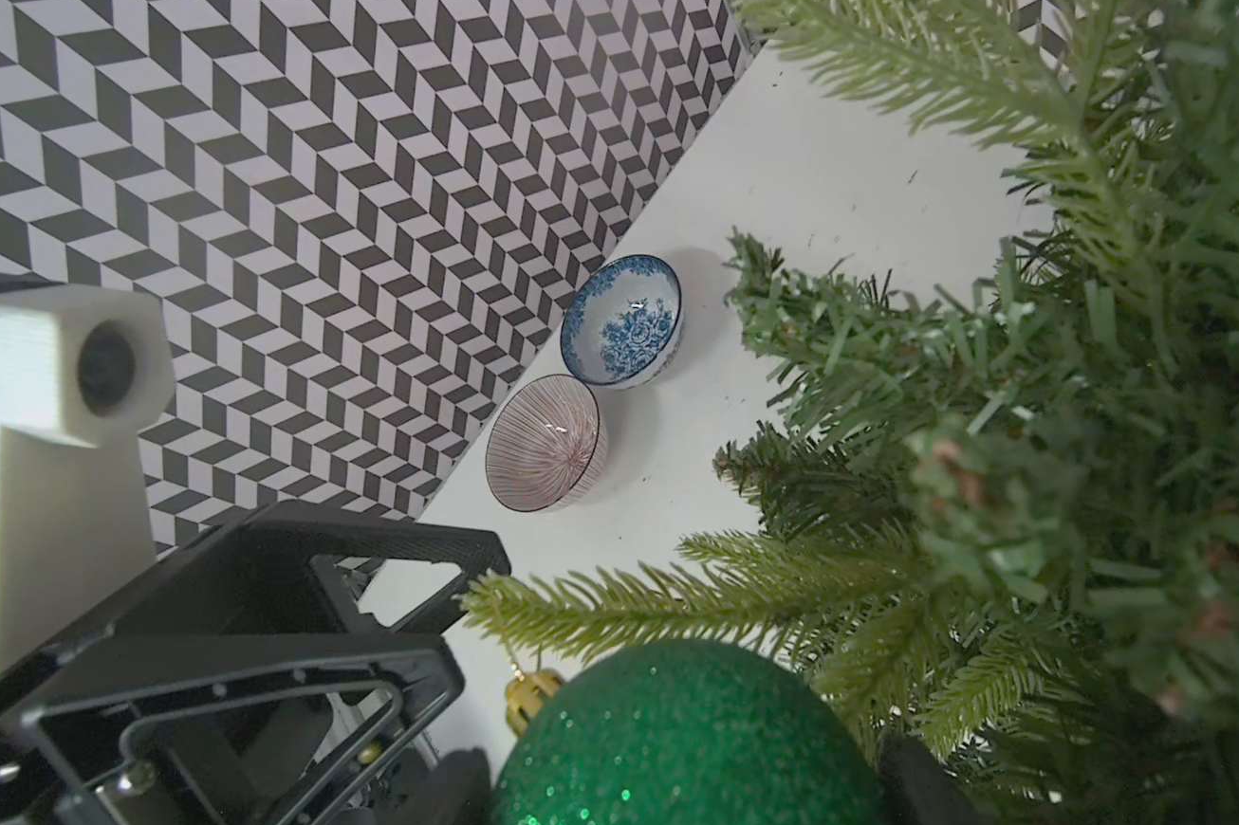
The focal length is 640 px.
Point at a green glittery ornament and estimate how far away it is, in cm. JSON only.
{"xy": [683, 812], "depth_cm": 6.6}
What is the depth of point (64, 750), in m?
0.13
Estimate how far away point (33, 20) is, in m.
0.38
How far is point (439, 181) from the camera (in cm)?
59.2
